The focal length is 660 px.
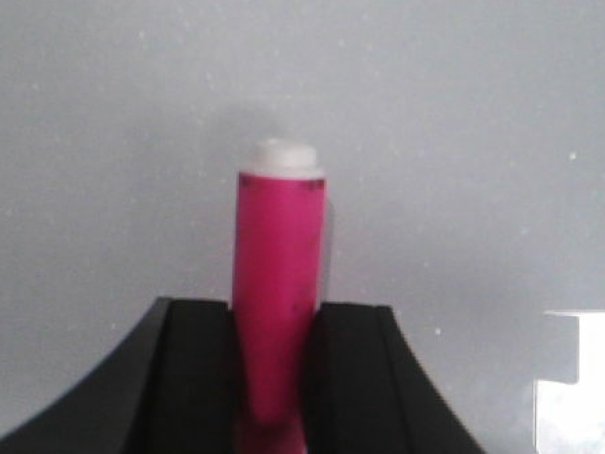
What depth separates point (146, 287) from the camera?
0.13 m

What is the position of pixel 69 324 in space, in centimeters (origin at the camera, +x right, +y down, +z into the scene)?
(-4.7, 2.0, 13.2)

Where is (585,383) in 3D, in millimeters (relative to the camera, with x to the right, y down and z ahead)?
(53, 29, 129)

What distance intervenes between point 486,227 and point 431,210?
0.01 metres

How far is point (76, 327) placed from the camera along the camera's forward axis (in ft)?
0.43

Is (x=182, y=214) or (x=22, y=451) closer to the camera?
(x=22, y=451)

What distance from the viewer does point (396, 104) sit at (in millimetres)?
123

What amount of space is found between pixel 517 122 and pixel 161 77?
0.07 m

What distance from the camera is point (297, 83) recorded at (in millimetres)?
123

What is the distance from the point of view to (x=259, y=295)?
0.11 m

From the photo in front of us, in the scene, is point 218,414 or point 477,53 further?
point 477,53

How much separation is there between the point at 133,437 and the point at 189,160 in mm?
61

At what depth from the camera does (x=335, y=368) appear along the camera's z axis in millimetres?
94

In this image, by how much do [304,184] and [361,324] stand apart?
24 mm

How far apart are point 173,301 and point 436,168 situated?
5.4 cm

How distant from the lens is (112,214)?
0.421 ft

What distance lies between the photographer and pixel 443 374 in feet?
0.43

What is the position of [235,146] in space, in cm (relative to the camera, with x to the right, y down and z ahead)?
(-1.3, -1.5, 12.6)

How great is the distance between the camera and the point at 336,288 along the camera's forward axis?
5.07 inches

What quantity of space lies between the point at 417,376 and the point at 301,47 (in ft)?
0.21

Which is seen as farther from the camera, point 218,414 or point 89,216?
point 89,216
